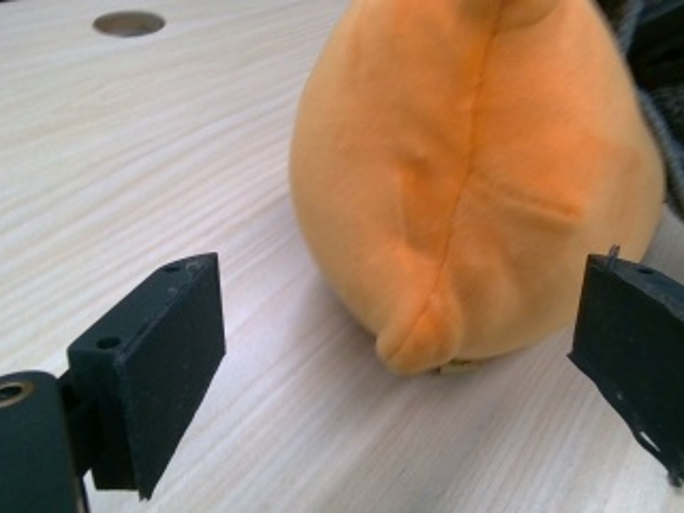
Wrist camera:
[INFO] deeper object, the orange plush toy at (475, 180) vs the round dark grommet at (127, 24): the round dark grommet
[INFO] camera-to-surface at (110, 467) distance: 2.6 inches
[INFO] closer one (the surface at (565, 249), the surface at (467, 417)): the surface at (565, 249)
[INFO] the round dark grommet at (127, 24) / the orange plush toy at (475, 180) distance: 13.6 inches
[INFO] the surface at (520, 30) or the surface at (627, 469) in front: the surface at (520, 30)
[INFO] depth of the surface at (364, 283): 5.2 inches
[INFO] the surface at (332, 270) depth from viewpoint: 5.6 inches
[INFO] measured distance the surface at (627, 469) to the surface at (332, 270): 4.6 inches
